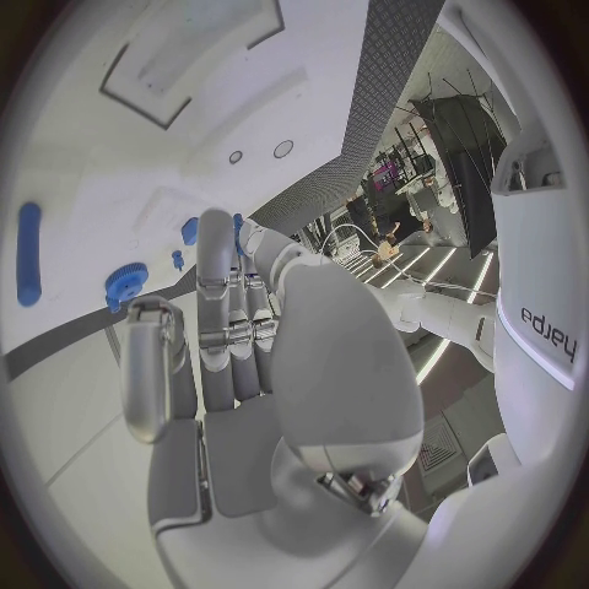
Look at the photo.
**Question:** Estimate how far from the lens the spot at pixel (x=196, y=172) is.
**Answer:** It's roughly 0.111 m from the lens.

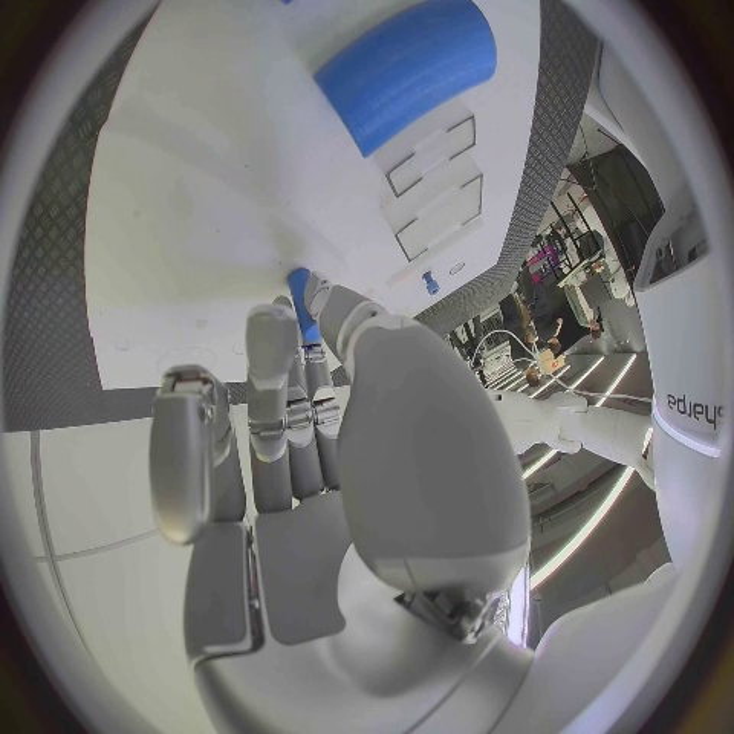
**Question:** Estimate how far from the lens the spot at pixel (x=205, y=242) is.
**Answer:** It's roughly 0.087 m from the lens.

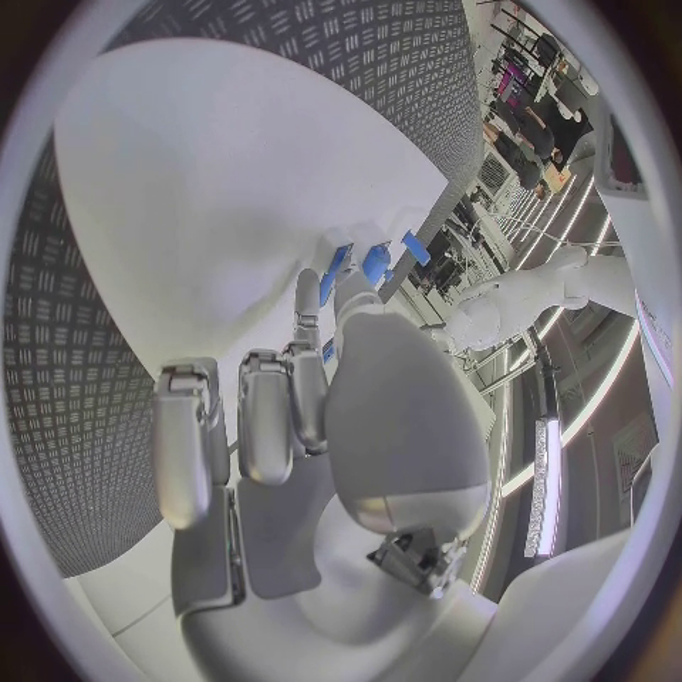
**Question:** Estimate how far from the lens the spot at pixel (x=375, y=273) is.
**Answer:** It's roughly 0.152 m from the lens.

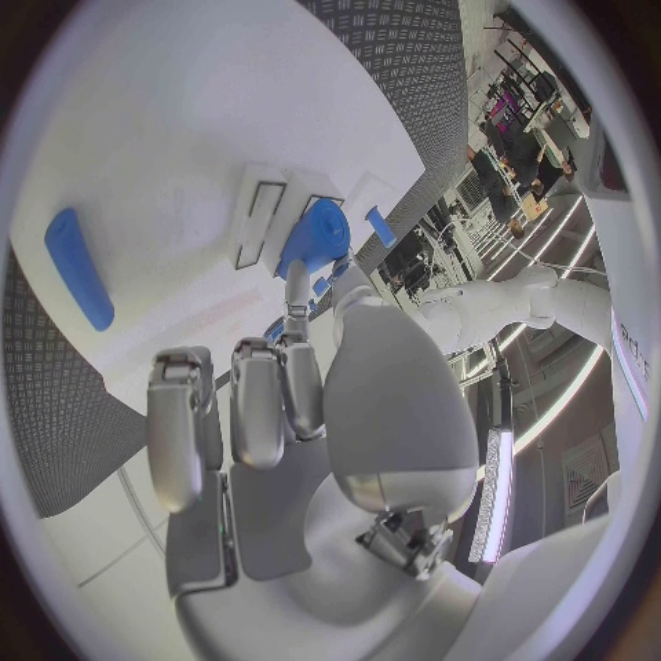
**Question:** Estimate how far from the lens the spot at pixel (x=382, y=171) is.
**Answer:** It's roughly 0.162 m from the lens.

